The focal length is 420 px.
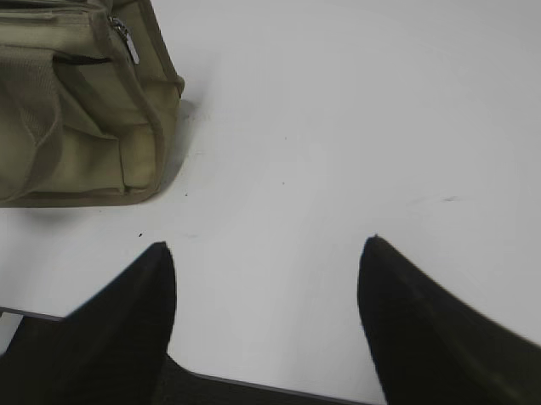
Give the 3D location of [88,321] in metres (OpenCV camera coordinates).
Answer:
(-0.034, 0.022, 0.080)

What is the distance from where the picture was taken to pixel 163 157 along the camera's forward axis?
39.3cm

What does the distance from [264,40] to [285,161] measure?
7.99 inches

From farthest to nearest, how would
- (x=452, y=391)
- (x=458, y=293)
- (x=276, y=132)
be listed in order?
(x=276, y=132) → (x=458, y=293) → (x=452, y=391)

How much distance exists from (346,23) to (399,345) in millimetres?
523

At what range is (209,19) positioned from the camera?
56.6 cm

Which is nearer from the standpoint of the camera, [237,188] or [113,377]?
[113,377]

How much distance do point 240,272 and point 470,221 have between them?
0.675 feet

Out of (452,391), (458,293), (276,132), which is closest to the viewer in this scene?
(452,391)

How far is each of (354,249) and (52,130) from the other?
0.256 metres

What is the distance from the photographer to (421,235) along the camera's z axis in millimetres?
364

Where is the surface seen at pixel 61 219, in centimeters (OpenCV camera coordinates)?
(-20.1, 1.6, 40.6)

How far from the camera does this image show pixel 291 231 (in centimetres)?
37.8

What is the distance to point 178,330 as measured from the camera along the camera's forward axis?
1.112ft

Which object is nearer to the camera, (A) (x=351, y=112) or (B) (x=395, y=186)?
(B) (x=395, y=186)

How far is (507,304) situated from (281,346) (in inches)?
6.96

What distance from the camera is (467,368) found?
6.3 cm

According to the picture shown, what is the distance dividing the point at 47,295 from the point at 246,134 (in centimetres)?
23.9

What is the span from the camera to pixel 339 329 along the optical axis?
0.328 meters

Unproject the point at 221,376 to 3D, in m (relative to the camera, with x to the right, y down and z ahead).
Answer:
(-0.036, 0.130, 0.319)

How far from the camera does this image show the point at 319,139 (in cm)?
43.4

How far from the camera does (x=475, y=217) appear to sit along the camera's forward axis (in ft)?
1.211
